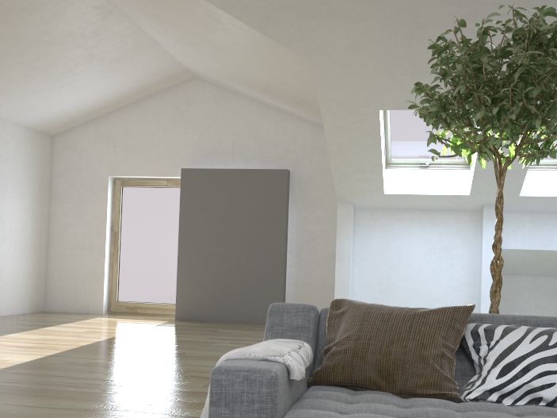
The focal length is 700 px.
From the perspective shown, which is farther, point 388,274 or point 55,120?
point 55,120

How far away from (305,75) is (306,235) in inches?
135

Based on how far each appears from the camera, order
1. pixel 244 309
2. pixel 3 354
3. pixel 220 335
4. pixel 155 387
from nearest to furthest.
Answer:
pixel 155 387, pixel 3 354, pixel 220 335, pixel 244 309

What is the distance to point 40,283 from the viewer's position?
429 inches

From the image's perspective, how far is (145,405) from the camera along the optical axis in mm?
4039

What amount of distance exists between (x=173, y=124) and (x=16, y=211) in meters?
2.66

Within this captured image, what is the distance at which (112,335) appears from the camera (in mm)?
7858

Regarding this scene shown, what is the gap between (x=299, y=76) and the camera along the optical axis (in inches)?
299

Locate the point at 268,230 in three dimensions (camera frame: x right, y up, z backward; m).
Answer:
(-0.15, -0.31, -10.13)

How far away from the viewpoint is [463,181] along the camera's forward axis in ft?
28.8

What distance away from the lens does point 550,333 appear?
96.1 inches

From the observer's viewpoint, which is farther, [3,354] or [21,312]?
[21,312]

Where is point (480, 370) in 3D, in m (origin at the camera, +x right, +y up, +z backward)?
(0.71, -0.56, -2.44)

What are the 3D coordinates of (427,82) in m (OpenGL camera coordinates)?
(1.43, 1.20, -6.83)

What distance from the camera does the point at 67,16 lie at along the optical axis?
25.8 ft

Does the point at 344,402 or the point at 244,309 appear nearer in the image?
the point at 344,402

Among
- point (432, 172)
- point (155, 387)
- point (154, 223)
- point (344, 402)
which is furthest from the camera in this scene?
point (154, 223)

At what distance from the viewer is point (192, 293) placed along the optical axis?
10.3 m

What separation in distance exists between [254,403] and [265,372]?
9 centimetres

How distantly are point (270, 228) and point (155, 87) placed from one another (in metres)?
2.80

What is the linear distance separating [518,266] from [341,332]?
7475mm

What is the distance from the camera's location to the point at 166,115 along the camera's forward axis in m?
10.9

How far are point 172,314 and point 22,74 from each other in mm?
4129
